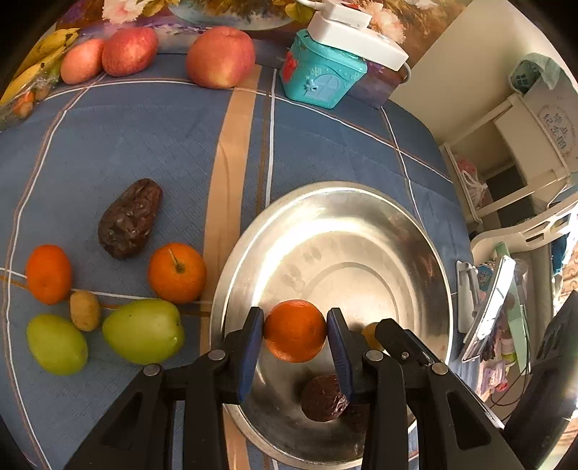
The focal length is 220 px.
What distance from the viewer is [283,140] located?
18.5 cm

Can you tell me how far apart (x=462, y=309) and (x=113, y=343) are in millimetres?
386

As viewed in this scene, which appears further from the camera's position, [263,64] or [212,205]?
[263,64]

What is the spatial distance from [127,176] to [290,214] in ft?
0.42

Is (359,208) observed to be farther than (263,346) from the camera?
Yes

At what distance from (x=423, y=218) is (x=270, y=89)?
25.2 centimetres

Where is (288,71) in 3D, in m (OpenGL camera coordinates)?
(-0.005, 0.216, -0.198)

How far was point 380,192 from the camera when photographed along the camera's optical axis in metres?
0.18

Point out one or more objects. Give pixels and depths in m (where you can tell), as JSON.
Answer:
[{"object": "small brown fruit", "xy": [84, 310]}, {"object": "teal box", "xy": [320, 77], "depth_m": 0.186}, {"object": "white power strip", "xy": [356, 34]}, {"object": "date", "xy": [130, 218], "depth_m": 0.102}, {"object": "orange tangerine", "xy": [294, 331], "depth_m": 0.106}, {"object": "steel bowl", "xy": [361, 231], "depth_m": 0.194}]

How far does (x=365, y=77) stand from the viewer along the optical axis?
24.3 cm

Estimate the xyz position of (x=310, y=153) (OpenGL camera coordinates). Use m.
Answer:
(0.018, 0.095, -0.194)

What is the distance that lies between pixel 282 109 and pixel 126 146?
161 mm

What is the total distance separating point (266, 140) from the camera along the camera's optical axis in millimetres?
177

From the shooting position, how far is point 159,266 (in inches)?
4.16

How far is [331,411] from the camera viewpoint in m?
0.12

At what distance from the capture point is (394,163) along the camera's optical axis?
261 millimetres

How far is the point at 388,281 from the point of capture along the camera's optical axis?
200mm

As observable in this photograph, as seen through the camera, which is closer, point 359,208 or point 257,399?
point 257,399
